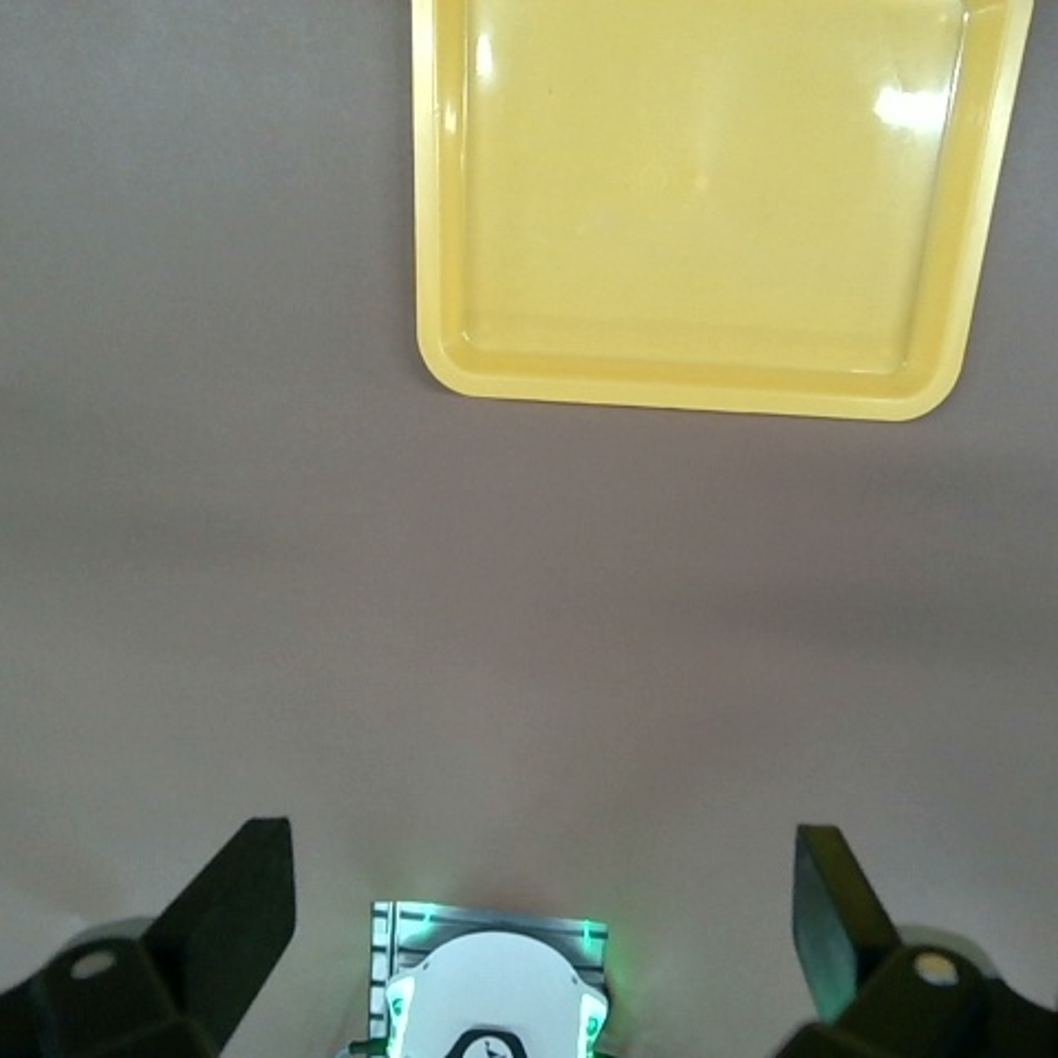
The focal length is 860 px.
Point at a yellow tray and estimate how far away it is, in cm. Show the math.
Pixel: (693, 203)
Opposite edges: (417, 209), (990, 209)
Size in the image = 990 - 417 = 573 px
Physical size ≈ 33.3 cm
Depth = focal length × physical size / size in the image = 860 × 33.3 / 573 = 50.0 cm
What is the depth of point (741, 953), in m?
0.723
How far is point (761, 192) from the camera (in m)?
0.513
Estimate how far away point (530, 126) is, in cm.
50.0
